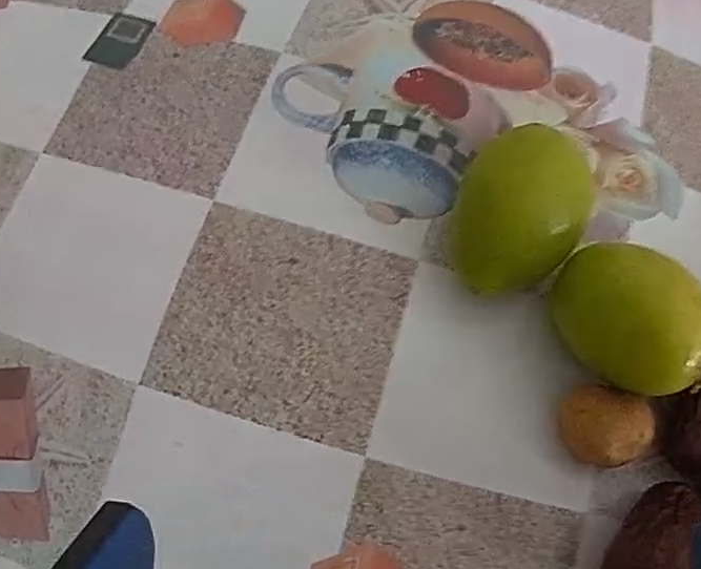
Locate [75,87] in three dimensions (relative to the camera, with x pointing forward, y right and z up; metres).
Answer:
(0.210, -0.100, 0.071)

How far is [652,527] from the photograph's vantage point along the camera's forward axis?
0.147 metres

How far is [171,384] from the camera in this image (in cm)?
17.5

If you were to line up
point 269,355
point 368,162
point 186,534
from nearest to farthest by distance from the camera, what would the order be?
point 186,534 < point 269,355 < point 368,162

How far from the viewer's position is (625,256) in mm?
164

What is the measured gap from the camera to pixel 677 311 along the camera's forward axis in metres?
0.153

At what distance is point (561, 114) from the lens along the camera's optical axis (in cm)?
21.9

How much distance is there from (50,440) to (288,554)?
0.245 ft

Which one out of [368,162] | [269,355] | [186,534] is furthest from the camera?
[368,162]

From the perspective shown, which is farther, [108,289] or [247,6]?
[247,6]

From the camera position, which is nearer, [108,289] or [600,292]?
[600,292]

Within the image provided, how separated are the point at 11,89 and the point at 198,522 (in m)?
0.167

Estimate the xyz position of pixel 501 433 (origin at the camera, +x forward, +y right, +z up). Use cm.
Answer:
(17.6, 4.3, -4.2)

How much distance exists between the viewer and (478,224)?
0.172 m

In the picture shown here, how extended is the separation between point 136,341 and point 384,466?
0.259 ft

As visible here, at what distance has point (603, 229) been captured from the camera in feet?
0.669

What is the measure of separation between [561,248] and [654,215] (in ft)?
0.198

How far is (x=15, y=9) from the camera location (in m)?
0.222

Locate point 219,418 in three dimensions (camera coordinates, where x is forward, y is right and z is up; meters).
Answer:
(0.173, -0.037, -0.036)

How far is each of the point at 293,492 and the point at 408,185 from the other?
10.1 centimetres

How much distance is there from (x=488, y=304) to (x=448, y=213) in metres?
0.033

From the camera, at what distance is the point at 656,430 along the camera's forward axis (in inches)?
6.96
